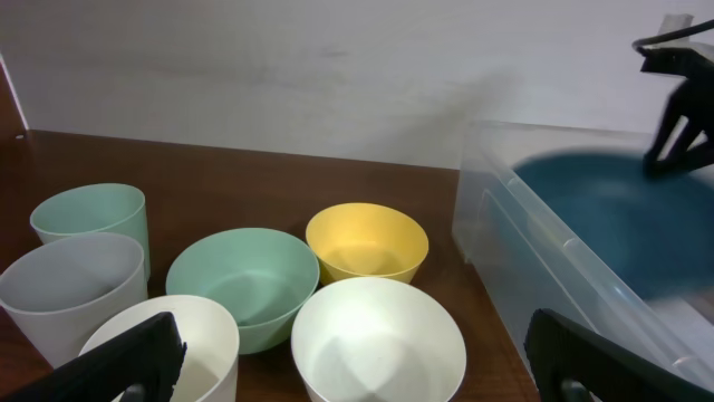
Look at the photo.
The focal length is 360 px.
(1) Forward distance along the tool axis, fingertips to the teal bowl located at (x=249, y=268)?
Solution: That'd be 21.4 centimeters.
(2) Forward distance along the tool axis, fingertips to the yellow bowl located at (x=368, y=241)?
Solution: That'd be 27.7 centimeters.
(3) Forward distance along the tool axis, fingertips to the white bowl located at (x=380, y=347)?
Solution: That'd be 13.8 centimeters.
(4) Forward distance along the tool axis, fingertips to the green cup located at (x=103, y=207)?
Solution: That'd be 20.7 centimeters.
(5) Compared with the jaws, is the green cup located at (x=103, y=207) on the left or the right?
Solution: Hmm, left.
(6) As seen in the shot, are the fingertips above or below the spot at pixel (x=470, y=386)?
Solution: In the shot, the fingertips are above the spot at pixel (x=470, y=386).
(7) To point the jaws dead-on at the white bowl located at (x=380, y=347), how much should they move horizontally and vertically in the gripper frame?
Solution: The alignment correction needed for the white bowl located at (x=380, y=347) in the end effector's frame is 1.9 centimeters to the right and 16.0 centimeters down.
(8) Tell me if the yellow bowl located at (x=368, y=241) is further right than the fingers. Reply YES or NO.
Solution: YES
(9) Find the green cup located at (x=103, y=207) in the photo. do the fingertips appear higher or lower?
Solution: In the photo, the fingertips appear lower than the green cup located at (x=103, y=207).
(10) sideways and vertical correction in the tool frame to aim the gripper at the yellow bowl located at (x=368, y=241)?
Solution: Shift 1.2 centimeters to the right and 14.8 centimeters down.
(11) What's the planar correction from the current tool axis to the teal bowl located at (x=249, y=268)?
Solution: In the end effector's frame, pointing the fingers straight at the teal bowl located at (x=249, y=268) calls for a shift of 10.5 centimeters to the left and 13.9 centimeters down.
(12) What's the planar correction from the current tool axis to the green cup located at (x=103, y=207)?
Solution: The alignment correction needed for the green cup located at (x=103, y=207) in gripper coordinates is 22.1 centimeters to the left and 6.9 centimeters down.
